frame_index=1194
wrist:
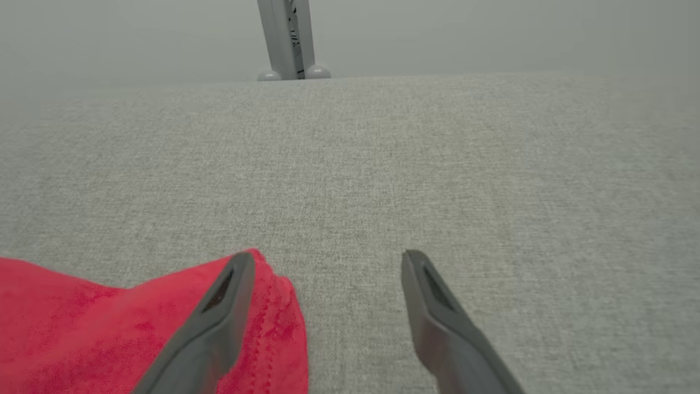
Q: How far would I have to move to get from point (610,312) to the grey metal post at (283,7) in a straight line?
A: ~51.9 centimetres
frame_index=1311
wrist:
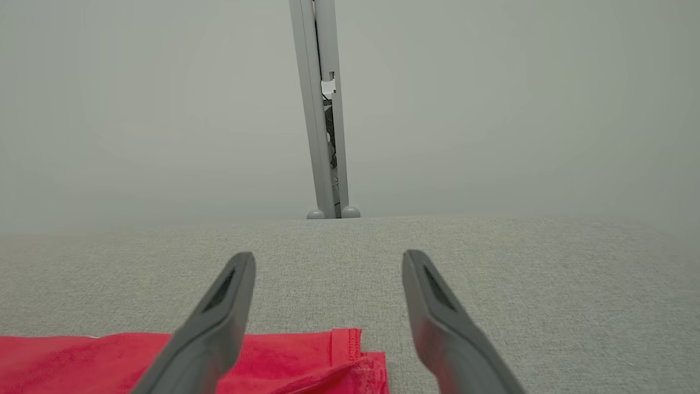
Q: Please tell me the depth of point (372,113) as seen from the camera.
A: ~68.8 centimetres
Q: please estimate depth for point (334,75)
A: ~66.5 centimetres
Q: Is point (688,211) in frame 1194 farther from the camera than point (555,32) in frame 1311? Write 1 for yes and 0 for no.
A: 0
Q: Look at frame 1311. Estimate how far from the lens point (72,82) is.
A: ~67.6 centimetres
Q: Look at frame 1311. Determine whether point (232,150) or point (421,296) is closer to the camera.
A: point (421,296)
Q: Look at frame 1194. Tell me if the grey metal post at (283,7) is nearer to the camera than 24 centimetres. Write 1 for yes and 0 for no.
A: 0
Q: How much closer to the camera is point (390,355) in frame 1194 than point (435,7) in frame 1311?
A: 49.5 centimetres
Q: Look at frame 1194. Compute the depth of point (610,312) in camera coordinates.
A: ~13.0 centimetres
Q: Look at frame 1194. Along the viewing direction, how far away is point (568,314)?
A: ~12.9 centimetres
